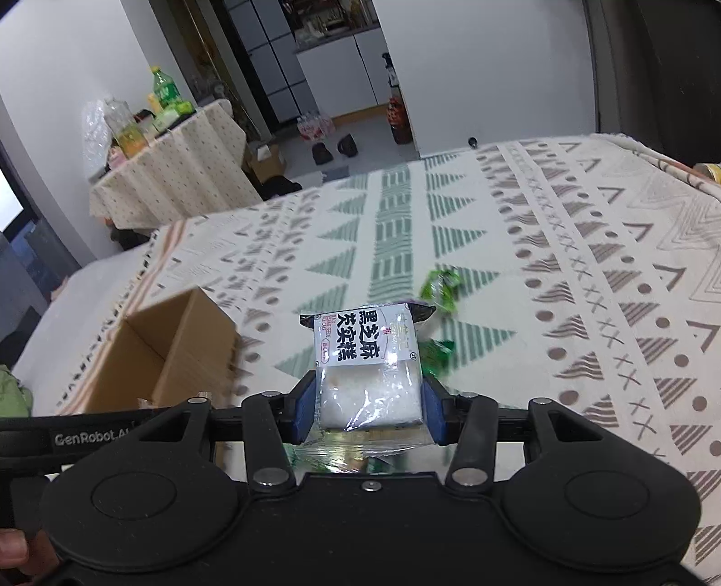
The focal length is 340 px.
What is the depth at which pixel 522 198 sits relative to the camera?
426 mm

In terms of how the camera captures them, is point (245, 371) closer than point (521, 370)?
No

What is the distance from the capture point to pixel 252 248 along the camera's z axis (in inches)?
24.07

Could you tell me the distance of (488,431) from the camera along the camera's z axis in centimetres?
7.2

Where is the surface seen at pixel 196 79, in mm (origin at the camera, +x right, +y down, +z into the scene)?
(-1516, -1957, 2392)

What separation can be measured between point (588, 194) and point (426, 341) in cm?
32.8

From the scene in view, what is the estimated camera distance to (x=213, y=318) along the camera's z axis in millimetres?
352

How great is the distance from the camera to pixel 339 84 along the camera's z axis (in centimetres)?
231.2

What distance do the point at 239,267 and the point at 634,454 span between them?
0.60m

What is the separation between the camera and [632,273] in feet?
0.90

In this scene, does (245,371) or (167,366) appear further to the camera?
(245,371)

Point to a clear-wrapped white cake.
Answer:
(368, 361)

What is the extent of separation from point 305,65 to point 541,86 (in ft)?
6.07

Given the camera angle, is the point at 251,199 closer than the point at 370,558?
No

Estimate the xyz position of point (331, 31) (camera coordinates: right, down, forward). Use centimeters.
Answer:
(-25.0, -208.2, 209.6)

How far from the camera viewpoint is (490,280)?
34.9cm

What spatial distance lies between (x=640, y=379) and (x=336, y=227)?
0.47m

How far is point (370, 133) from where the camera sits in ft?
7.11
